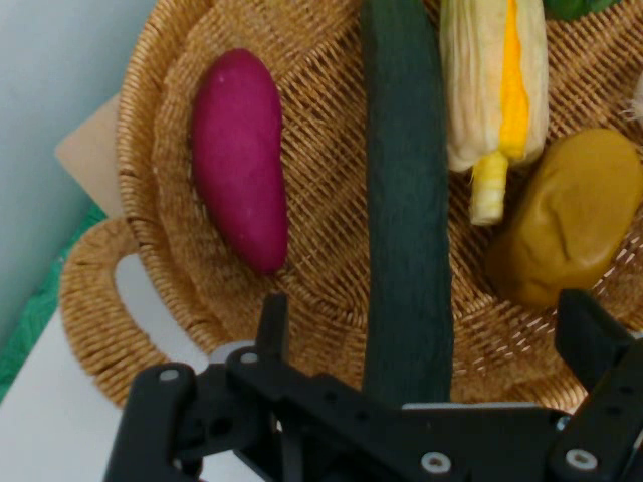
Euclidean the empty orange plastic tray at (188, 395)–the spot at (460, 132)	not in view
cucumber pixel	(406, 200)
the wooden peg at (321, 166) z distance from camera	no wooden peg in view
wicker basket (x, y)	(162, 180)
